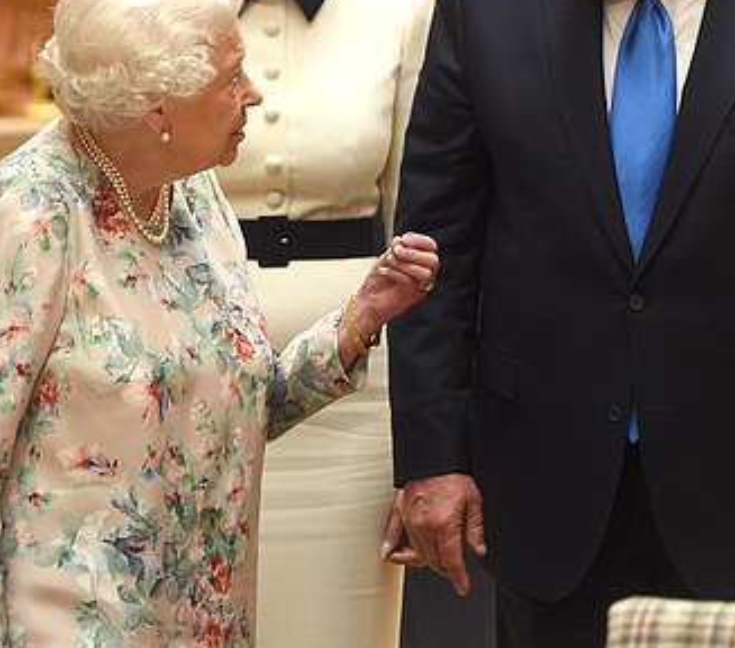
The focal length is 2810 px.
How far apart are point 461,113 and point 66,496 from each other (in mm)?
921

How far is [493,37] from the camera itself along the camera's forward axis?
3978mm

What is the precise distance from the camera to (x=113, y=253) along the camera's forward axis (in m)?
3.50

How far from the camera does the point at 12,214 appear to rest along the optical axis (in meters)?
3.41

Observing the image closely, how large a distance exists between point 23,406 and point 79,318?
0.13 metres

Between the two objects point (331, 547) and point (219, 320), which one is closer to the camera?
point (219, 320)

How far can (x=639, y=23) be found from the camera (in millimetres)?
3896

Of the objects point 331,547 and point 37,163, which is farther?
point 331,547

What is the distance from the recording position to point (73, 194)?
348cm

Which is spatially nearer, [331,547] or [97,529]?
[97,529]

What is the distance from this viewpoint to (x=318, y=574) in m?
4.45

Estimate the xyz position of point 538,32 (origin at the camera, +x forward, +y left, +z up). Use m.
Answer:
(3.92, -0.24, 0.41)

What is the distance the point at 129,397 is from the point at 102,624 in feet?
0.91

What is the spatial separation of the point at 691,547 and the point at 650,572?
0.12 m

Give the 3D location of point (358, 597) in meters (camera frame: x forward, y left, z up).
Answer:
(4.46, 0.01, -0.43)

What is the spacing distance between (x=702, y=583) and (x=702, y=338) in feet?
1.10

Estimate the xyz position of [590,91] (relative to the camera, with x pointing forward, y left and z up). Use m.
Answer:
(3.86, -0.31, 0.32)

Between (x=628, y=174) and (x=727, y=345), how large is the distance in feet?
0.89

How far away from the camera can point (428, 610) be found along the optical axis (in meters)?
5.01

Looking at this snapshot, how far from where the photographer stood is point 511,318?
397 centimetres

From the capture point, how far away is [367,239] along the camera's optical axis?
4.62m
